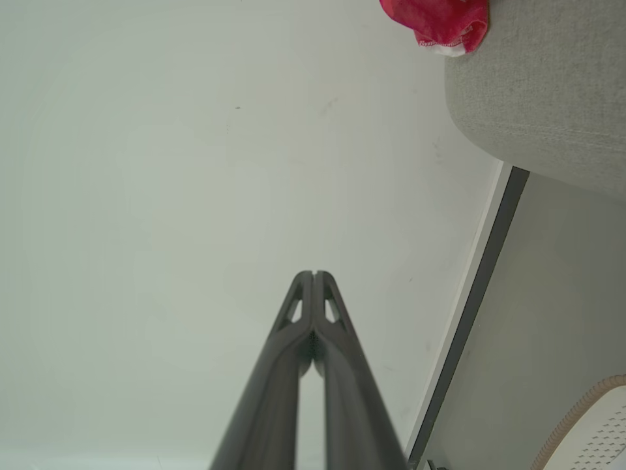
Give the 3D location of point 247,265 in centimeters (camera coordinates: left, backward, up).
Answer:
(14.8, -70.8, -6.8)

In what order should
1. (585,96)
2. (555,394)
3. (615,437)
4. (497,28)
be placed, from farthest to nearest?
1. (555,394)
2. (615,437)
3. (497,28)
4. (585,96)

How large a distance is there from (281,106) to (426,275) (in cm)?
48.0

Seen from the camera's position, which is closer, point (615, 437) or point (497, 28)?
point (497, 28)

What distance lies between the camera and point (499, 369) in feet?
2.279

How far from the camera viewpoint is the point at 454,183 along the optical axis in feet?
2.164

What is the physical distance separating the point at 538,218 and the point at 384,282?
13.50 inches

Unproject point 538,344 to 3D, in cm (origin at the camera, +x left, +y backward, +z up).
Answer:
(-44.4, -59.5, -21.5)

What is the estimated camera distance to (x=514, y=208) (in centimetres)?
68.1

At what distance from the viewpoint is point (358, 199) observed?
0.663 m

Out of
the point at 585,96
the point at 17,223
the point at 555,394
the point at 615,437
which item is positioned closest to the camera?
the point at 585,96

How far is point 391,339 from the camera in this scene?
802 mm

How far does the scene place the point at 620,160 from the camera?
177 millimetres

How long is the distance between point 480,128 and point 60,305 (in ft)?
2.942

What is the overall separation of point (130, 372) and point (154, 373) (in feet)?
0.204

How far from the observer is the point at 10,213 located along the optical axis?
638 millimetres

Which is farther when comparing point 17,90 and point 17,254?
point 17,254

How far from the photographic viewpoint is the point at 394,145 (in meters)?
0.628

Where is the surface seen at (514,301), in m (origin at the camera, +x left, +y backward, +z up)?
(-0.441, -0.675, -0.144)

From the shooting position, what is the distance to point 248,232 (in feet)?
2.233

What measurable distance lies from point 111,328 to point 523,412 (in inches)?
37.21

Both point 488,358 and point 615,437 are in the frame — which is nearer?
point 615,437

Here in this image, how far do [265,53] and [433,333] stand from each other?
0.726 m
